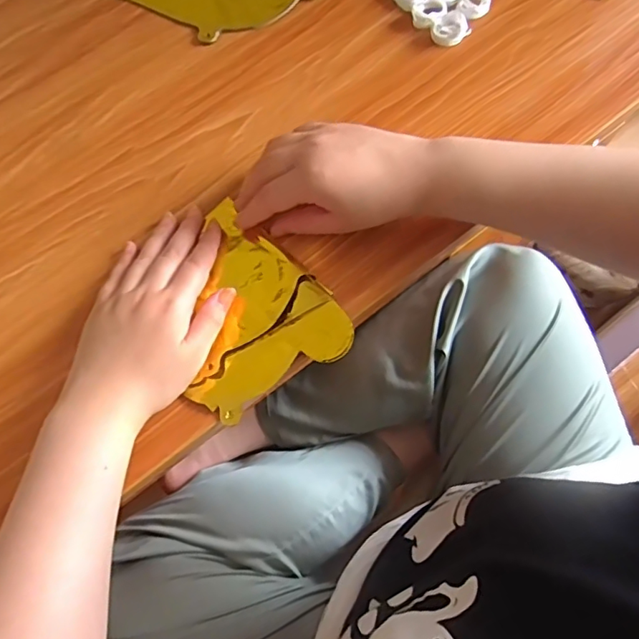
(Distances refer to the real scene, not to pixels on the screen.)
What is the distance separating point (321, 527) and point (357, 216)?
34.6 centimetres

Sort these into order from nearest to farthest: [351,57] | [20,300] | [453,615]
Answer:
1. [453,615]
2. [20,300]
3. [351,57]

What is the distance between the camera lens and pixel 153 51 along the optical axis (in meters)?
0.482

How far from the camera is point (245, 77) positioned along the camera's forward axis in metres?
0.470

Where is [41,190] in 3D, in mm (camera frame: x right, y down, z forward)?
(-232, -108, 452)

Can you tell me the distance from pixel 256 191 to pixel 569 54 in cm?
31.2

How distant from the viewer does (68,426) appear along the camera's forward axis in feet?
1.087

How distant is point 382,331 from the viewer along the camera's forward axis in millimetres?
594

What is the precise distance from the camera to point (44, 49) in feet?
1.600

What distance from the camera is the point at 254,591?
1.726 feet

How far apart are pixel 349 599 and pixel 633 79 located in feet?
1.786

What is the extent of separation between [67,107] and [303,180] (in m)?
0.250

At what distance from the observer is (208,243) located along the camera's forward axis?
41.6 cm

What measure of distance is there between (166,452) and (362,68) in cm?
35.9

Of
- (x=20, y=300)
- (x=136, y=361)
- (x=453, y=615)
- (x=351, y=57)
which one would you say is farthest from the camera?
(x=351, y=57)

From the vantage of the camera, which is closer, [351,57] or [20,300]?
[20,300]

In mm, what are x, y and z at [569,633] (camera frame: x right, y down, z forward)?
(108, 136, 229)

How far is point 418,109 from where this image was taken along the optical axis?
46.3cm

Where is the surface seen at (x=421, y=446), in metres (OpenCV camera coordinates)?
(0.117, 0.145, 0.607)

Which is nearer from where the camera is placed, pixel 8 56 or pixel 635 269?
pixel 635 269

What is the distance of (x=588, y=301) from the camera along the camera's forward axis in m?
0.857

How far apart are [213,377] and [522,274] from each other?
341 millimetres

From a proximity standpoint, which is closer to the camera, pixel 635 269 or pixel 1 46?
pixel 635 269
